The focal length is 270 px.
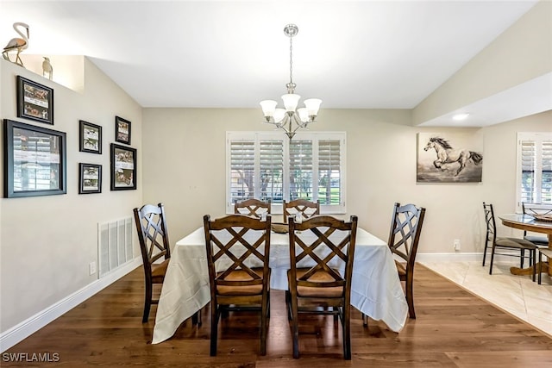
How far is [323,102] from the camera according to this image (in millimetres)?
3930

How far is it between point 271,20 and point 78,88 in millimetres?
2218

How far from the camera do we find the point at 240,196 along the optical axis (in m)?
4.13

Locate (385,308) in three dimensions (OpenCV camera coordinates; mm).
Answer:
(879, 1008, 2141)

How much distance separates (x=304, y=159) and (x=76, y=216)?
294 cm

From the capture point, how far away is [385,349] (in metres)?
2.04

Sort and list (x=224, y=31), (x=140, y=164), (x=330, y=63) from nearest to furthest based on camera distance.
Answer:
(x=224, y=31)
(x=330, y=63)
(x=140, y=164)

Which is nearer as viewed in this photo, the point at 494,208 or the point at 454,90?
the point at 454,90

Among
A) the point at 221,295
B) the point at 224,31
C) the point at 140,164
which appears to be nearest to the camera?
the point at 221,295

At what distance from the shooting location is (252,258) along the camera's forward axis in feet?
7.41

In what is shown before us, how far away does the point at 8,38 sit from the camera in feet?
8.79

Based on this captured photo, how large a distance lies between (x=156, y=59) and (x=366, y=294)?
3.23 m

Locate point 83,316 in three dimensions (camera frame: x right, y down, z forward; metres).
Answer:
(-1.83, 1.26, 2.52)

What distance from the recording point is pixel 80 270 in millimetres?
2824

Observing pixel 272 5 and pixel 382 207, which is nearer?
pixel 272 5

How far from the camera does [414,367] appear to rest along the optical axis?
1844mm

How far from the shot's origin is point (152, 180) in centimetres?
412

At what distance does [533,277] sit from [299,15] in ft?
13.8

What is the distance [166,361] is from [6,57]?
3.06 m

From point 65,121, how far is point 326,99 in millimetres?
3136

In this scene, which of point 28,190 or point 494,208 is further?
point 494,208

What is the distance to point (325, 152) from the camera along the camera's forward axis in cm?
412

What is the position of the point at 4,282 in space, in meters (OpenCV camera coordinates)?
(-2.07, 0.75, 2.03)
